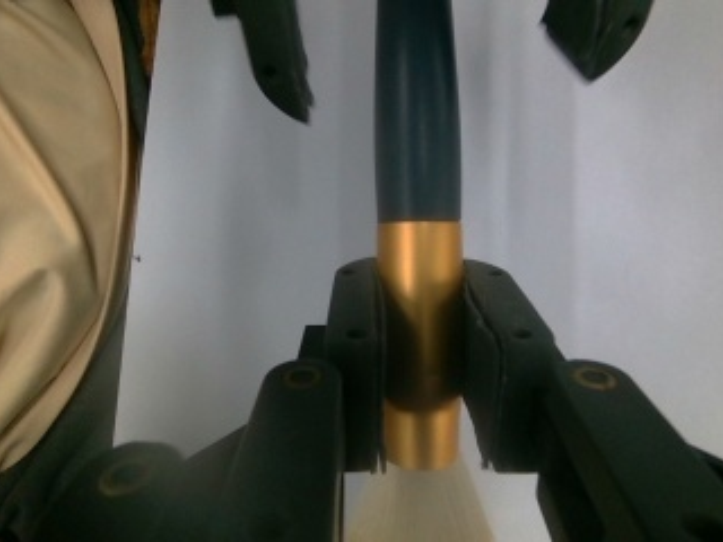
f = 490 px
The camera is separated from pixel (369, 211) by 6 inches.
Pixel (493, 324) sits 3 inches from the camera.
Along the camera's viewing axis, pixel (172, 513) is 2 inches out.
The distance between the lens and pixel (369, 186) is 6 inches.
